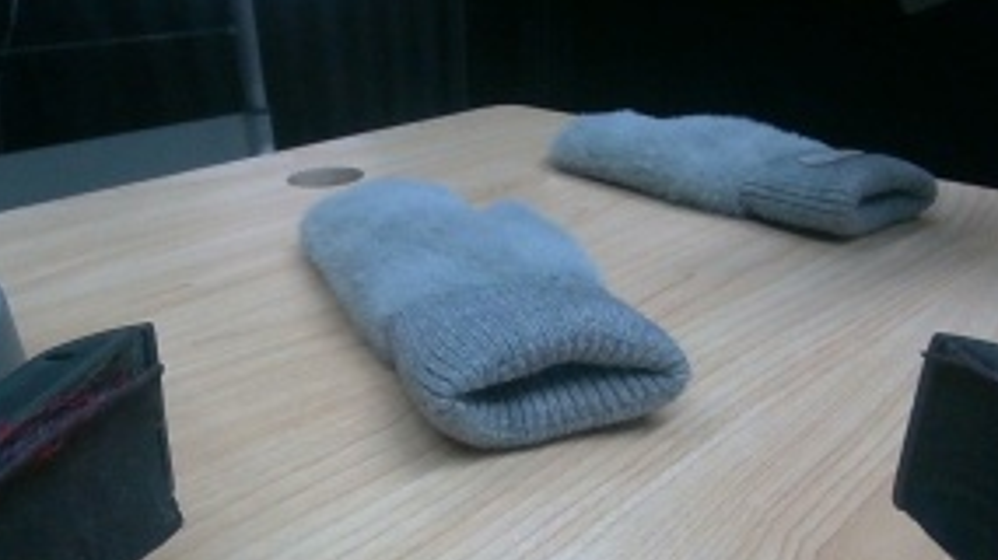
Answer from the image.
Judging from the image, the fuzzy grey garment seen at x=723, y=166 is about 20.2 cm long.
